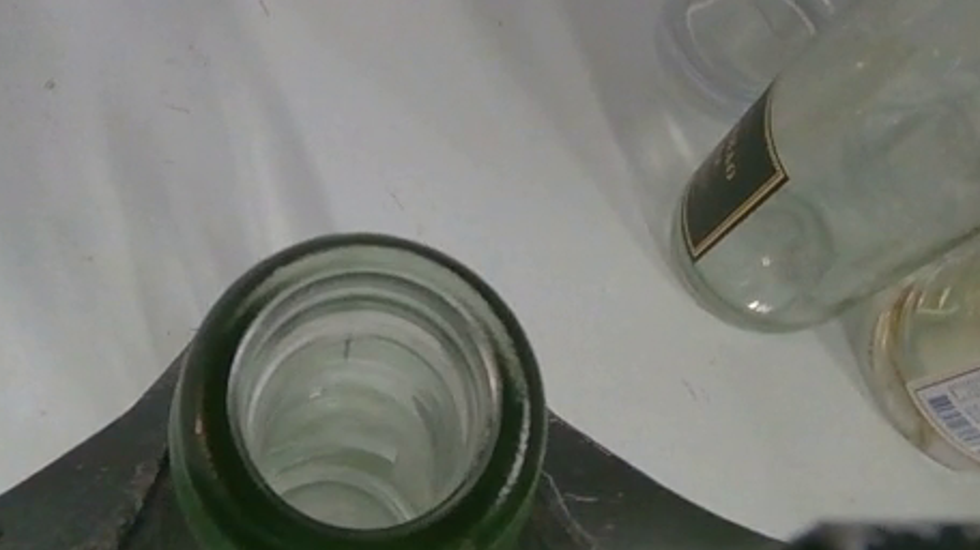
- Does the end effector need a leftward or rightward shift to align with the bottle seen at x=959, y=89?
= right
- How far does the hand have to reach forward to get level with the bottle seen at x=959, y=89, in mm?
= 113
